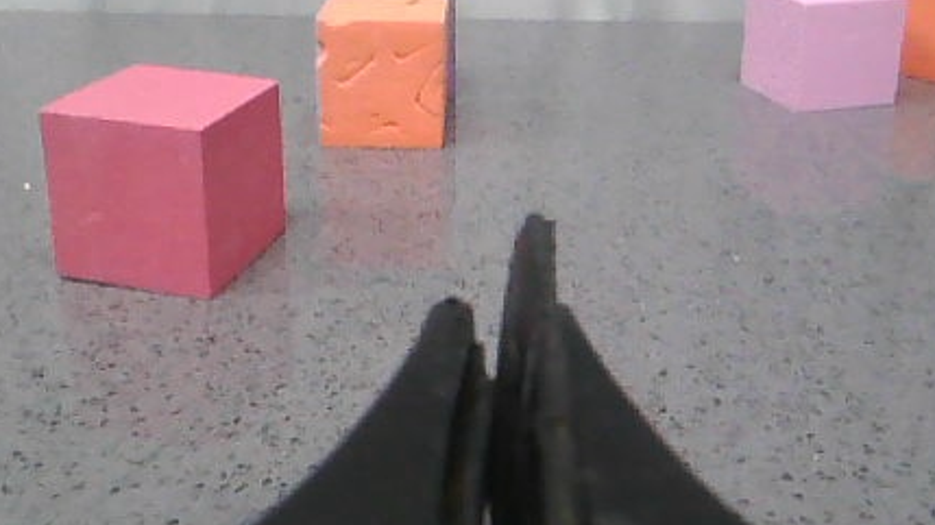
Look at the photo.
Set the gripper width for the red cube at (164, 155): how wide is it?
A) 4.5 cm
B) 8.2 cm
B)
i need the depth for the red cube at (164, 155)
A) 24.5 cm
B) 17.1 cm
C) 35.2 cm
C)
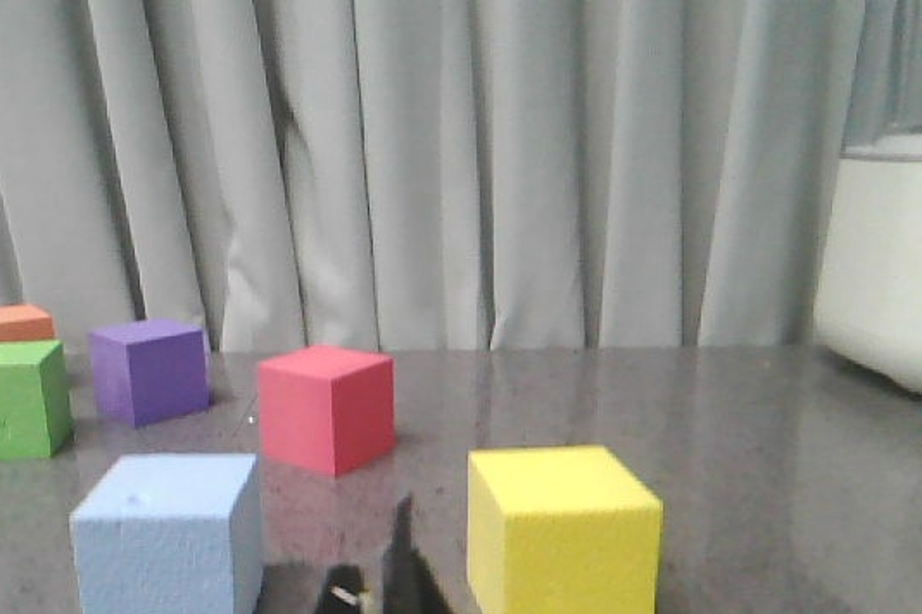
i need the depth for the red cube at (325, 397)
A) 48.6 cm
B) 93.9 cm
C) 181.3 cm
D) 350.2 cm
A)
